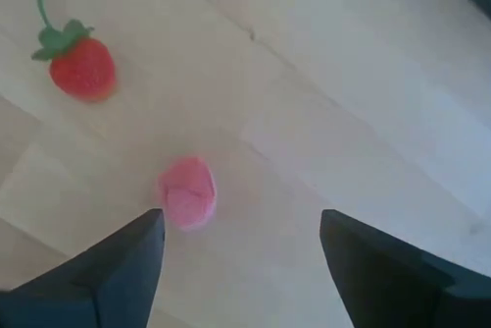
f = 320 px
To slide the pinker pc toward the strawberry located at (83,65), which way do I push it, right or left, from the camera's view?
left
From the camera's view, which side of the pinker pc faces away from the strawberry located at (83,65), right or left, so a sideways reach there won't hit the strawberry located at (83,65)?
right
